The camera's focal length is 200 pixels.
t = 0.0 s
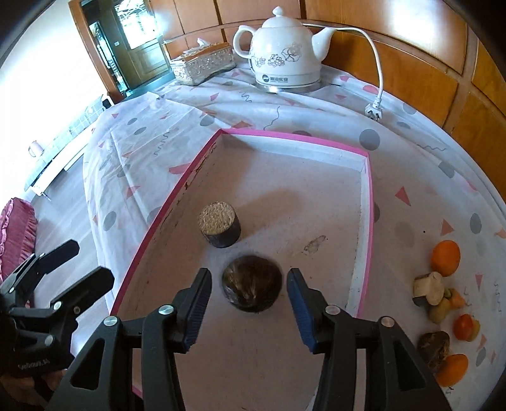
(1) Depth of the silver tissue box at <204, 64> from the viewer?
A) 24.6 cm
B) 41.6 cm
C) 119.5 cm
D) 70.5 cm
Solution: B
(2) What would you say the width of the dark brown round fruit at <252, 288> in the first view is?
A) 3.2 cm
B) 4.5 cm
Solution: B
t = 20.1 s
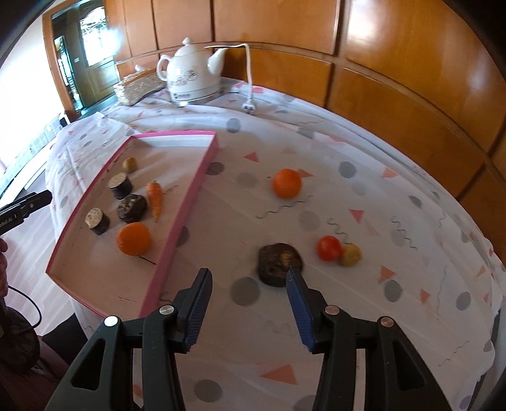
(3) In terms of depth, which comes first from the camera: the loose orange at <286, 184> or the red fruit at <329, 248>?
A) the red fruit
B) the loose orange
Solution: A
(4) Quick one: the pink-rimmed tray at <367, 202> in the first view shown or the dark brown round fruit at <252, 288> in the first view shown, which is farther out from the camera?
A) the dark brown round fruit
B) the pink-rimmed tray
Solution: B
